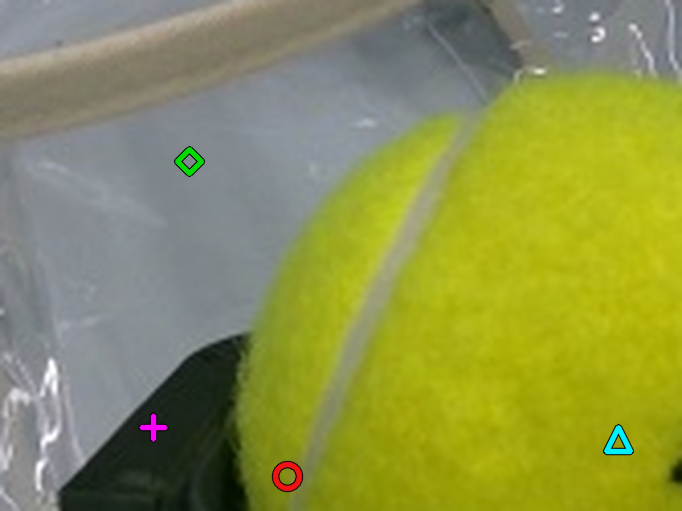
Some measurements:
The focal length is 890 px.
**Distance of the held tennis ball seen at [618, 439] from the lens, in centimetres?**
The depth is 5.7 cm.

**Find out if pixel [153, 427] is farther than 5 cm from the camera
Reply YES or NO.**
YES

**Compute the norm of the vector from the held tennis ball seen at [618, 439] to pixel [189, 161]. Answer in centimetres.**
33.1 cm

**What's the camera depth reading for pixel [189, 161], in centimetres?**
Pixel [189, 161] sits about 37.5 cm away.

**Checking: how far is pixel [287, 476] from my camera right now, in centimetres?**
Estimated at 7.0 cm.

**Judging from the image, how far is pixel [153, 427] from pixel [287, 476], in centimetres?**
About 1.7 cm.

